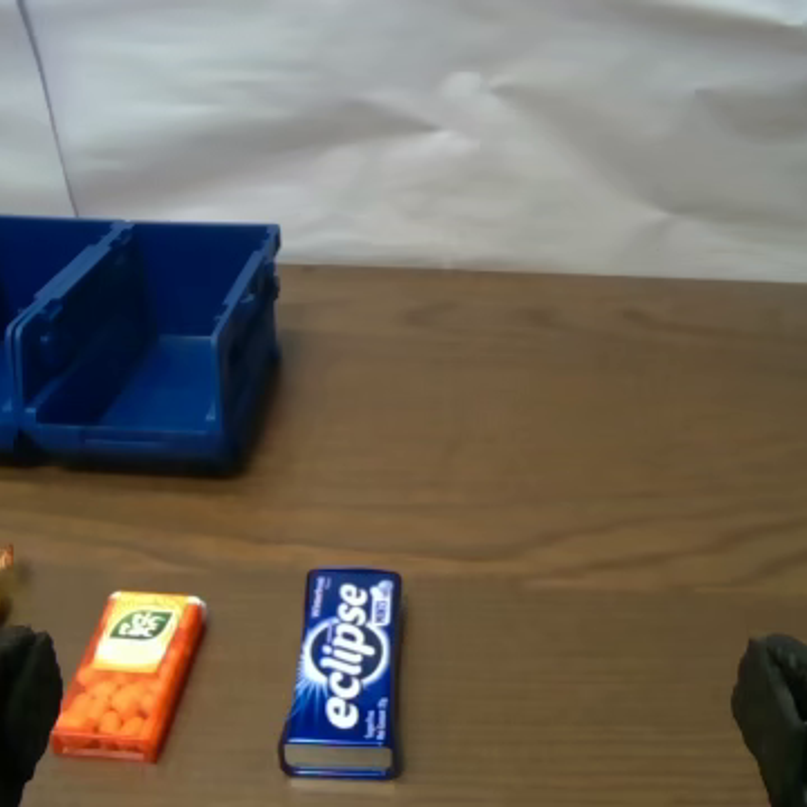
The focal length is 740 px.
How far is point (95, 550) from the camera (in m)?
0.335
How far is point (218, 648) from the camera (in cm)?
29.2
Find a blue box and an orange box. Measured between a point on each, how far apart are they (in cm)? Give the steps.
Blue box: pixel (341, 727), depth ≈ 24.3 cm
Orange box: pixel (122, 696), depth ≈ 25.8 cm
Difference in the image plane ≈ 7.9 cm
Depth difference = 25.8 − 24.3 = 1.5 cm
Straight-line distance = √(difference in the image plane² + depth difference²) = √(7.9² + 1.5²) = 8.0 cm
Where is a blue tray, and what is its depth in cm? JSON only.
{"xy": [28, 326], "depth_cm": 34.7}
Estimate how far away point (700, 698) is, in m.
0.280
